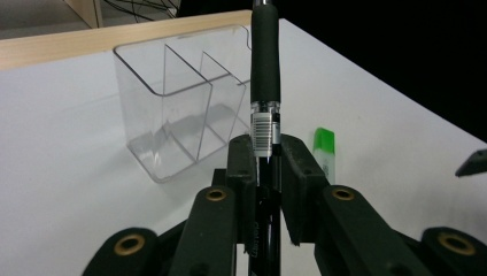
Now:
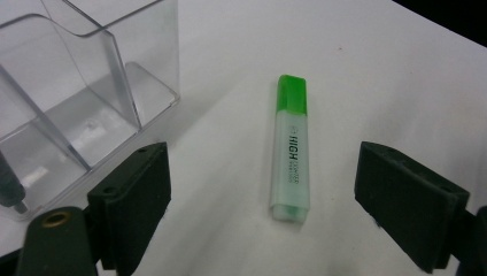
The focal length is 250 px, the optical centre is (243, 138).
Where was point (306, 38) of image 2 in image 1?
[334, 107]
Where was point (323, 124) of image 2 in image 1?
[345, 164]
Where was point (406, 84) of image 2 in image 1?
[407, 149]
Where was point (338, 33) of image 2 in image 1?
[358, 107]
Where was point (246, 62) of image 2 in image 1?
[293, 116]
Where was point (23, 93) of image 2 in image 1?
[208, 105]
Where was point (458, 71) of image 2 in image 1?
[449, 148]
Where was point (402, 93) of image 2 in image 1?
[404, 155]
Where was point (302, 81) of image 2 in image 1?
[332, 133]
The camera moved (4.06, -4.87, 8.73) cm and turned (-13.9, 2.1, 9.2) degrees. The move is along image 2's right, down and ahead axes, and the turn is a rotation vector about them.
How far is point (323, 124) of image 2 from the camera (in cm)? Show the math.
Same point in image 1: (345, 164)
Lens distortion: small
Corrected for the turn = (345, 164) rotated by (13.9, -2.1, -9.2) degrees = (334, 87)
Parallax in y = 87 - 124 = -37 px
Pixels from centre = 87 - 138 = -51 px
Depth = (focal length * move down - pixels from centre * move ahead) / parallax = (250 * (-4.87) - (-51) * 8.73) / (-37) = (-1217.5 - (-445.23)) / (-37) = -772.27 / (-37) = 20.9 cm
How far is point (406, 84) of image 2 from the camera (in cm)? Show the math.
Same point in image 1: (407, 149)
Lens distortion: small
Corrected for the turn = (407, 149) rotated by (13.9, -2.1, -9.2) degrees = (394, 62)
Parallax in y = 62 - 84 = -22 px
Pixels from centre = 62 - 138 = -76 px
Depth = (focal length * move down - pixels from centre * move ahead) / parallax = (250 * (-4.87) - (-76) * 8.73) / (-22) = (-1217.5 - (-663.48)) / (-22) = -554.02 / (-22) = 25.2 cm
